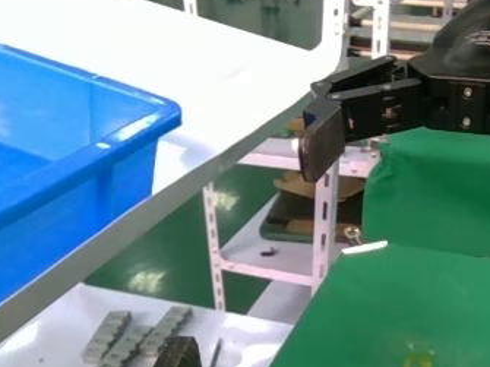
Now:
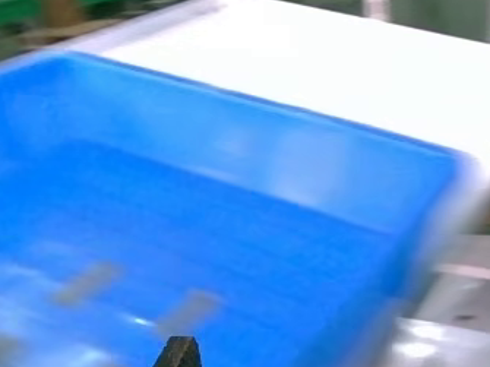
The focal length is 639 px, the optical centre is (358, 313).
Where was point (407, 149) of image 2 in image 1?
[115, 94]
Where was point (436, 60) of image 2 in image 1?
[204, 43]
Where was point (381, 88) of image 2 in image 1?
[143, 61]
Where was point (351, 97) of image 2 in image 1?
[110, 66]
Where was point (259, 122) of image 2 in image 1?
out of view
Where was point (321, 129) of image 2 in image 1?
[33, 70]
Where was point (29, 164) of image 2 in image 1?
out of view
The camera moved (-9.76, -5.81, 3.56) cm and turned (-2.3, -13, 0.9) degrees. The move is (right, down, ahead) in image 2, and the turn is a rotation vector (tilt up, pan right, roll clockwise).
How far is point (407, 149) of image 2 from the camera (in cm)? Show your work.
Same point in image 1: (115, 94)
Lens distortion: small
With the camera's turn undone = (115, 94) rotated by (2.3, 13, -0.9) degrees = (265, 81)
Disparity in x = 265 - 407 = -142 px
Pixels from centre = 265 - 358 = -93 px
Depth = (focal length * move right - pixels from centre * move ahead) / disparity = (639 * (-9.76) - (-93) * 3.56) / (-142) = (-6236.64 - (-331.08)) / (-142) = -5905.56 / (-142) = 41.6 cm
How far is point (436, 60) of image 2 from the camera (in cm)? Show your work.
Same point in image 1: (204, 43)
Lens distortion: small
With the camera's turn undone = (204, 43) rotated by (2.3, 13, -0.9) degrees = (346, 22)
Disparity in x = 346 - 436 = -90 px
Pixels from centre = 346 - 358 = -12 px
Depth = (focal length * move right - pixels from centre * move ahead) / disparity = (639 * (-9.76) - (-12) * 3.56) / (-90) = (-6236.64 - (-42.72)) / (-90) = -6193.92 / (-90) = 68.8 cm
